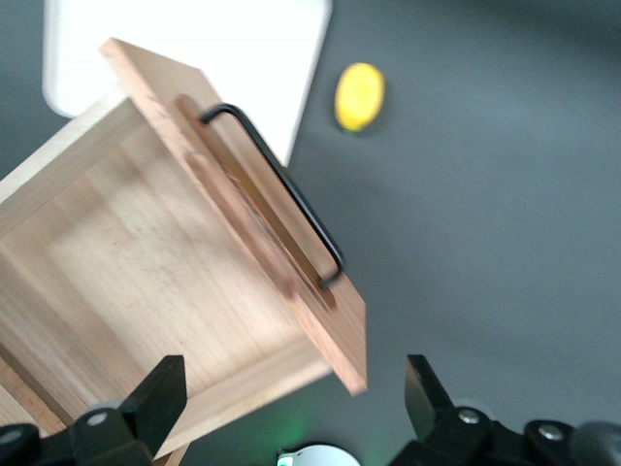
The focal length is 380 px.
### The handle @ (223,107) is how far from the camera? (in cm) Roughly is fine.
28 cm

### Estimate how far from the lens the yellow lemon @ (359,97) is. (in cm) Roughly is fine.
47 cm

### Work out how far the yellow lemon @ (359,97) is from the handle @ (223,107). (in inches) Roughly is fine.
10 in

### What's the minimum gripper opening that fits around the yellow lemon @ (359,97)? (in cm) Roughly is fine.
6 cm

